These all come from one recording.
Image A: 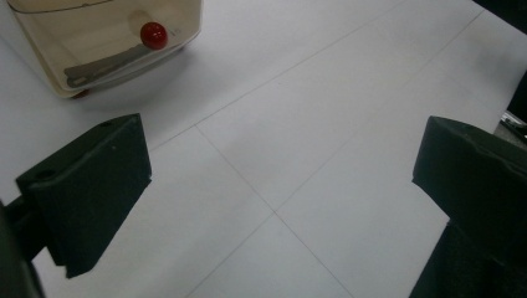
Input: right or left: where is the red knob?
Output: Left
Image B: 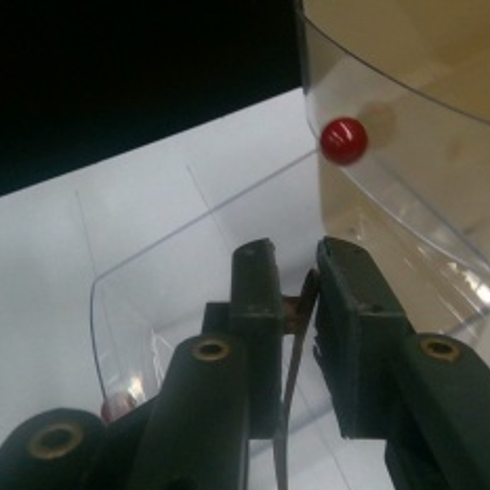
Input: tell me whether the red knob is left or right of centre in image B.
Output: Right
